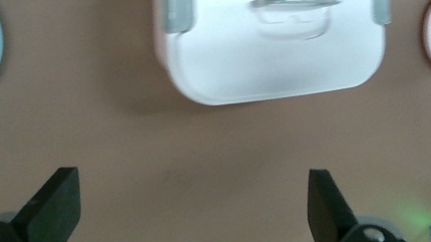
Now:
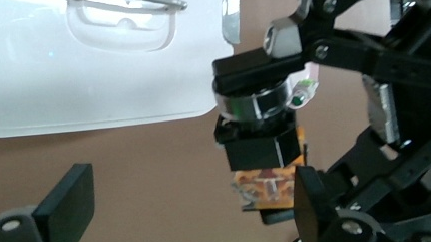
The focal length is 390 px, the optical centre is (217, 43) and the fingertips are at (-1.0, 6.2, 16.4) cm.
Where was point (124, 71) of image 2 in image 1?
[293, 56]
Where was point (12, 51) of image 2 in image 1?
[221, 48]
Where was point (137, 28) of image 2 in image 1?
[301, 21]
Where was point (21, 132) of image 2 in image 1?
[228, 101]
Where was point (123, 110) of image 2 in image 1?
[292, 84]
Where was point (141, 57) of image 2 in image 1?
[305, 43]
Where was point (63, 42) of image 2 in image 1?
[250, 39]
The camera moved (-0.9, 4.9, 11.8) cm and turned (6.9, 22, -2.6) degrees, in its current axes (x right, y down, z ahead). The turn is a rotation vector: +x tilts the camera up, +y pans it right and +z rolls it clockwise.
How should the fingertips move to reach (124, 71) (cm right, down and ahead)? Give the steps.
Same point in image 1: (293, 56)
Lens distortion: small
Corrected for the turn = (293, 56) rotated by (-6.9, -22, 2.6) degrees = (139, 104)
Disparity in y = 104 - 71 = 33 px
Pixels from centre = 104 - 43 = 61 px
Depth = (focal length * move down - pixels from centre * move ahead) / disparity = (390 * 4.9 - 61 * 11.8) / 33 = (1911 - 719.8) / 33 = 1191.2 / 33 = 36.1 cm
Right of the camera = (x - centre x) * depth / focal length = (124 - 217) * 36.1 / 390 = -8.6 cm
Down from the camera = (y - centre y) * depth / focal length = (71 - 43) * 36.1 / 390 = 2.6 cm
Offset = (right, down, depth) - fingertips = (-8.6, 2.6, 36.1) - (-1.0, 6.2, 16.4) = (-7.6, -3.6, 19.7) cm
Would closing now pinch that exact spot? no
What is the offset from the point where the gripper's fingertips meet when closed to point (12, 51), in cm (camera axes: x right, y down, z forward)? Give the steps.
Same point in image 1: (221, 48)
Lens distortion: small
Corrected for the turn = (221, 48) rotated by (-6.9, -22, 2.6) degrees = (62, 95)
Disparity in x = 62 - 12 = 50 px
Pixels from centre = 62 - 217 = -155 px
Depth = (focal length * move right - pixels from centre * move ahead) / disparity = (390 * (-0.9) - (-155) * 11.8) / 50 = (-351 - (-1829)) / 50 = 1478 / 50 = 29.6 cm
Right of the camera = (x - centre x) * depth / focal length = (12 - 217) * 29.6 / 390 = -15.6 cm
Down from the camera = (y - centre y) * depth / focal length = (51 - 43) * 29.6 / 390 = 0.6 cm
Offset = (right, down, depth) - fingertips = (-15.6, 0.6, 29.6) - (-1.0, 6.2, 16.4) = (-14.6, -5.6, 13.2) cm
Would closing now pinch that exact spot? no
